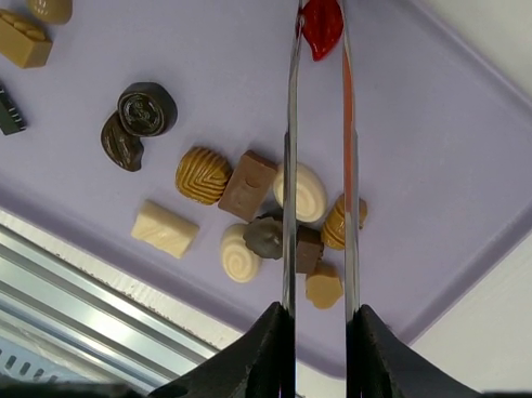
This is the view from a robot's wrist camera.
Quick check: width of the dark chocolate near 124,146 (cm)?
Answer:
Maybe 1.7 cm.
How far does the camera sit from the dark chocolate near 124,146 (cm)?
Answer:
22.8 cm, roughly.
